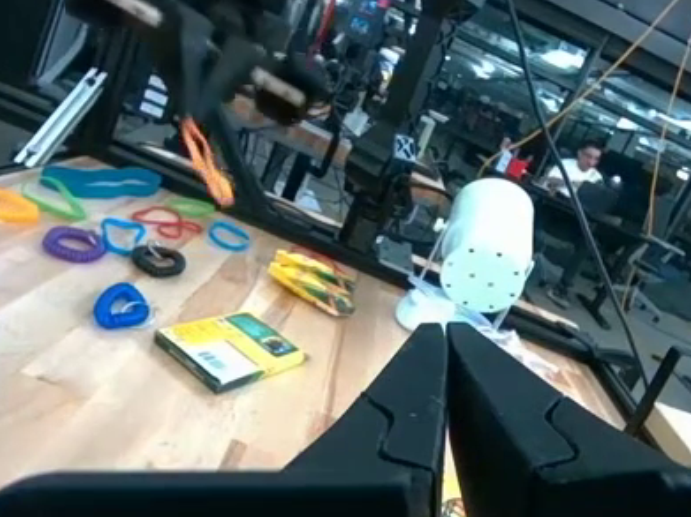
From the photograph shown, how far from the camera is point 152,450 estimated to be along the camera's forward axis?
0.344 meters

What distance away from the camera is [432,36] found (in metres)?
0.673

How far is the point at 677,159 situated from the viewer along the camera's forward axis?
370.4 centimetres

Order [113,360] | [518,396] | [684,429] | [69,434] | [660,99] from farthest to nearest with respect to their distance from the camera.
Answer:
[660,99]
[113,360]
[69,434]
[684,429]
[518,396]

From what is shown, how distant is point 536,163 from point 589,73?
30.10 inches

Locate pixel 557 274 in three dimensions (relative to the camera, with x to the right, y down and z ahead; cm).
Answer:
(146.1, 10.8, 384.4)

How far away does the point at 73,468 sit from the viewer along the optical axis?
1.021 ft

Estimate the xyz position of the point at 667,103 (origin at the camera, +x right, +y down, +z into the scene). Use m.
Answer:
(2.138, -1.036, 3.626)

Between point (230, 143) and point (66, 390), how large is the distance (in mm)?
468

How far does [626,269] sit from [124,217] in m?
3.949

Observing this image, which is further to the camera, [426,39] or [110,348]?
[426,39]

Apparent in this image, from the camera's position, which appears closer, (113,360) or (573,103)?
(113,360)

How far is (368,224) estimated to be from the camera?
0.770m

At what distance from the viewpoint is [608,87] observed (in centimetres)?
367.0

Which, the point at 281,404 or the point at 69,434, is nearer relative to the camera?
the point at 69,434

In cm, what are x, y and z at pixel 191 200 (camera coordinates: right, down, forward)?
(-19.7, -7.6, 76.9)

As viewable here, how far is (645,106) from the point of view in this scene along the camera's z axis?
3.653m

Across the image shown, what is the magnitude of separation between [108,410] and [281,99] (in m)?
0.265

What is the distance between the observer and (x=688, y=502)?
3.4 cm

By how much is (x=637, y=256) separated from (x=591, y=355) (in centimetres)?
350.5

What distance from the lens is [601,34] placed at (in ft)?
11.801

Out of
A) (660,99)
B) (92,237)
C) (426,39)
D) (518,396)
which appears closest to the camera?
(518,396)

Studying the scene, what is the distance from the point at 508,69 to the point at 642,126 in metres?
0.983
